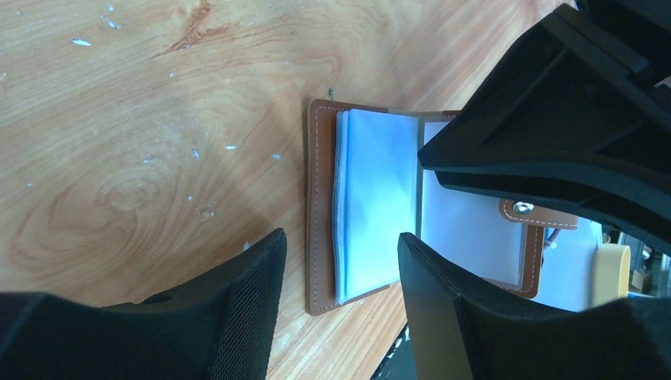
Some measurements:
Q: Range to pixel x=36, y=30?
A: 3.7 inches
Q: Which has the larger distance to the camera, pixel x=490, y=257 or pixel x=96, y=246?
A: Pixel x=490, y=257
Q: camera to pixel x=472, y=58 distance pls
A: 10.5 inches
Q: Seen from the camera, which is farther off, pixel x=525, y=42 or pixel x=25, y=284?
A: Pixel x=525, y=42
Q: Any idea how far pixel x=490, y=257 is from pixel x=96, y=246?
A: 6.9 inches
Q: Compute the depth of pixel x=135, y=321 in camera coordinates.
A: 1.7 inches
